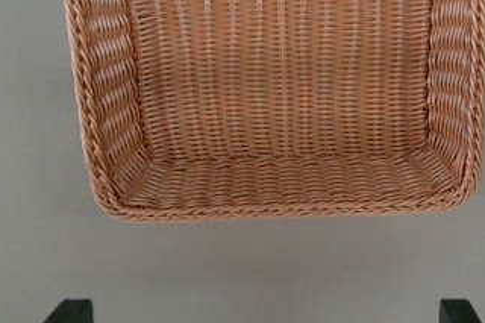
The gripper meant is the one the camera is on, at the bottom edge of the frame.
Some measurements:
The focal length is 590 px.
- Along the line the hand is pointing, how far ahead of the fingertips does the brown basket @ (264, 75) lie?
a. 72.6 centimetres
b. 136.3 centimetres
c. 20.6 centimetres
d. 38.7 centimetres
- d
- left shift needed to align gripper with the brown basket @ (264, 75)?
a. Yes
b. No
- a
